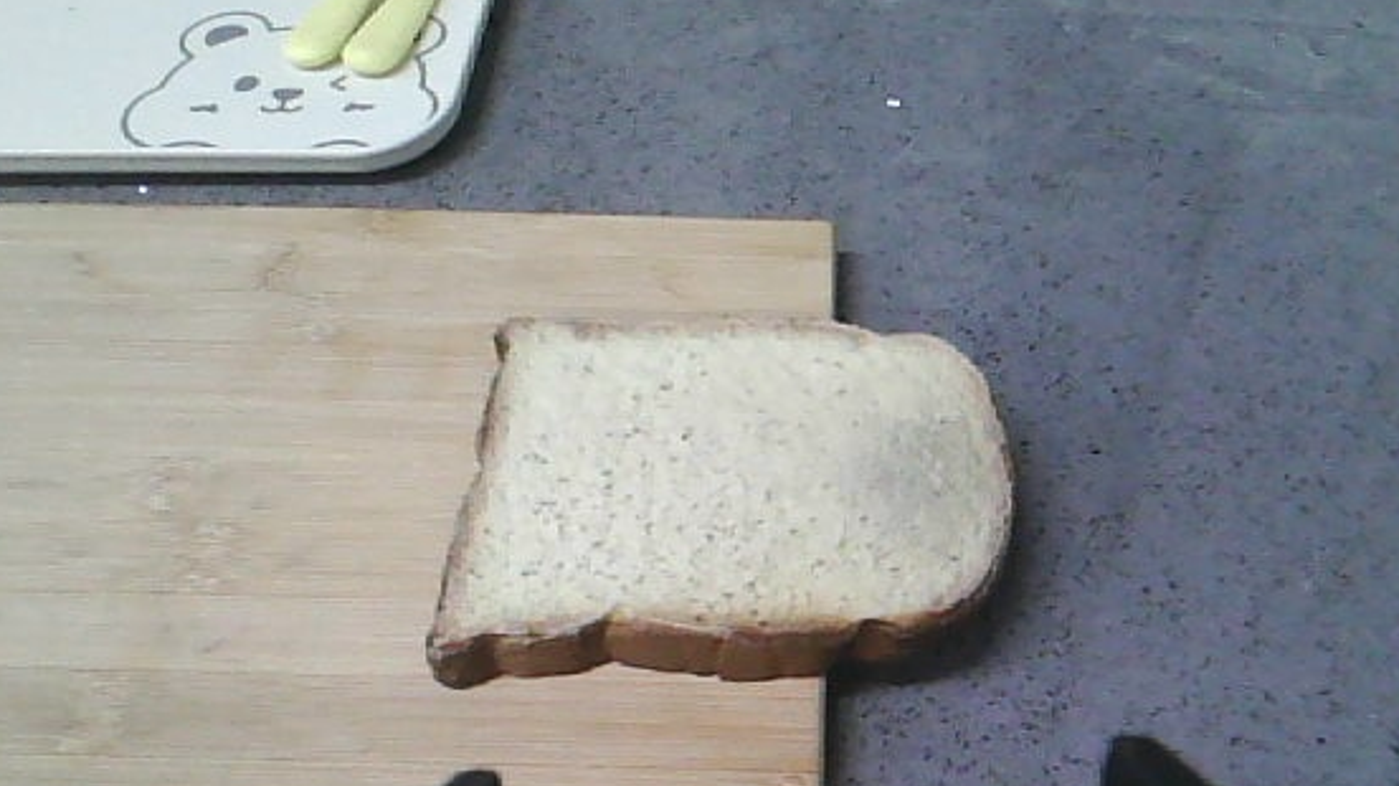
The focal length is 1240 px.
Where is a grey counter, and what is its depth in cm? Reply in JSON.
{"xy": [1255, 305], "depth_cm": 40.0}
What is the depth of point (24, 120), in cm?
46.1
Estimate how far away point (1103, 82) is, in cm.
48.1
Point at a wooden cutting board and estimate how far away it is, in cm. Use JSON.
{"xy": [292, 564], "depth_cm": 32.1}
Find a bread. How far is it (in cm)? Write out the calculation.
Position in the image: (721, 495)
Opposite edges: (462, 503), (1015, 503)
Apparent span = 1015 − 462 = 553 px
Physical span ≈ 13.7 cm
Distance from the camera = focal length × physical span / apparent span = 1240 × 13.7 / 553 = 30.7 cm
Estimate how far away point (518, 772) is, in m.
0.284
